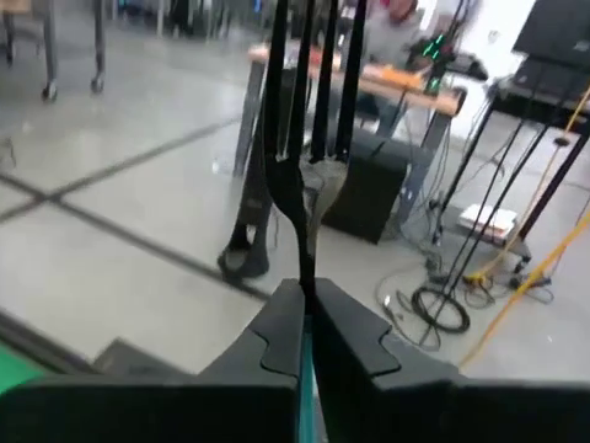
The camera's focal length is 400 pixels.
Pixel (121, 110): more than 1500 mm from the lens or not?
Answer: Yes.
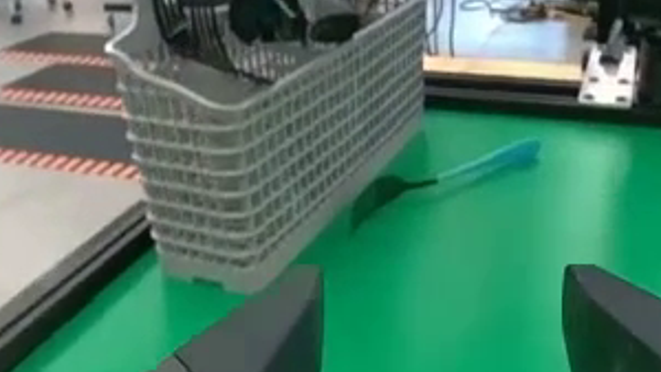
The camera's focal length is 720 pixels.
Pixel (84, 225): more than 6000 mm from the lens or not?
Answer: No.
